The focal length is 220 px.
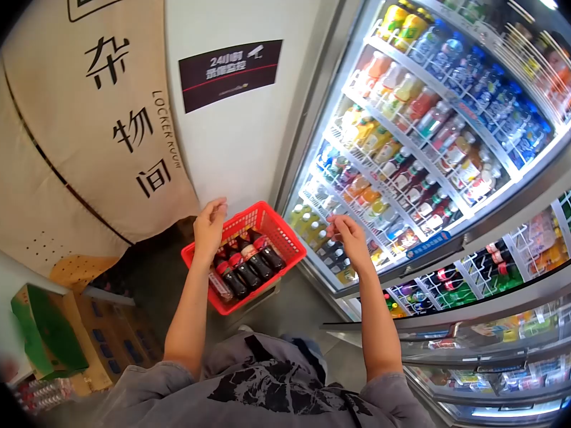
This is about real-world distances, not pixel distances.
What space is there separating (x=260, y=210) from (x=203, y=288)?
1.802 ft

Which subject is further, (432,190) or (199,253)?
(432,190)

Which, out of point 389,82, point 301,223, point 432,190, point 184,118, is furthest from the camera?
point 301,223

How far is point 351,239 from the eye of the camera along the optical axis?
451mm

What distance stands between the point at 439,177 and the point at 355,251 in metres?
0.471

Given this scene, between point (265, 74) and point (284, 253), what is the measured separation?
71.9 cm

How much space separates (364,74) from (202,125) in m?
0.605

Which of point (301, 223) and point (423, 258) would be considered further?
point (301, 223)

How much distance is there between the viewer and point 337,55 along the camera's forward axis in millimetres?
504

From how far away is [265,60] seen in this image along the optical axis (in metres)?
0.505

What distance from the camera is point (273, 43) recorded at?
46.4 cm

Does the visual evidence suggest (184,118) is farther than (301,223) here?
No

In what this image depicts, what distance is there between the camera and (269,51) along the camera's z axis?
482 millimetres

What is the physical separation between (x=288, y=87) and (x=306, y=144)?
246 millimetres

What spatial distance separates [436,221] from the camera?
740 millimetres

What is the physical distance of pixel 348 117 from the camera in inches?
35.11

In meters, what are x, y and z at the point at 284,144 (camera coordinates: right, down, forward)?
(-0.006, -0.302, 0.924)

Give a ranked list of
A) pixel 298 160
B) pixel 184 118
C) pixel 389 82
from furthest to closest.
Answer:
1. pixel 298 160
2. pixel 389 82
3. pixel 184 118

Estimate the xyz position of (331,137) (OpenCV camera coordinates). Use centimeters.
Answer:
(21.2, -35.5, 96.2)

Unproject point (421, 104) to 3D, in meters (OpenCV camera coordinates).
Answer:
(0.476, -0.384, 0.596)

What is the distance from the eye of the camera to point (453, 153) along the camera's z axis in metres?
0.569

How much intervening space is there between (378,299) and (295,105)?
0.688 metres

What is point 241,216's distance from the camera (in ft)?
2.816
